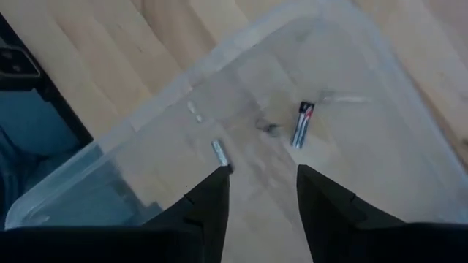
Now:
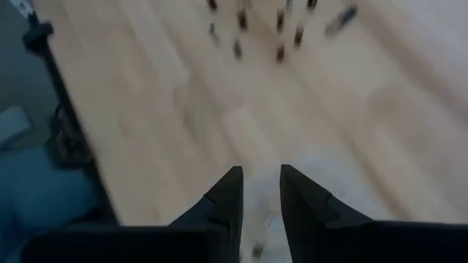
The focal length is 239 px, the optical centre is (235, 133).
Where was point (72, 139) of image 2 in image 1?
[5, 51]
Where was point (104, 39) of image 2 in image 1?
out of view
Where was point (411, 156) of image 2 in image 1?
[443, 18]
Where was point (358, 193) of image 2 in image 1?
[367, 75]
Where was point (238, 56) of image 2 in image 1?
out of view
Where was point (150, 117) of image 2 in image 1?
[97, 9]
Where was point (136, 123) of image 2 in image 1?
[82, 21]
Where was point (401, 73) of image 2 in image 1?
out of view
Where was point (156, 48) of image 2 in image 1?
out of view
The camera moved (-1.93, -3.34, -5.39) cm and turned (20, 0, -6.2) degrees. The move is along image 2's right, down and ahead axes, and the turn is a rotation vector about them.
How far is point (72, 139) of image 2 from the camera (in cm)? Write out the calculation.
In image 1: (5, 51)
Lens distortion: small
Without the rotation = (5, 51) rotated by (-20, 0, 6.2) degrees = (26, 115)
Parallax in x = 26 - 72 = -46 px
Pixels from centre = 26 - 235 = -209 px
Depth = (focal length * move right - pixels from centre * move ahead) / parallax = (239 * (-1.93) - (-209) * (-5.39)) / (-46) = (-461.27 - 1126.51) / (-46) = -1587.78 / (-46) = 34.5 cm
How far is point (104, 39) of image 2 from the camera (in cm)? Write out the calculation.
In image 1: out of view, so can't triangulate
Depth: about 40.8 cm
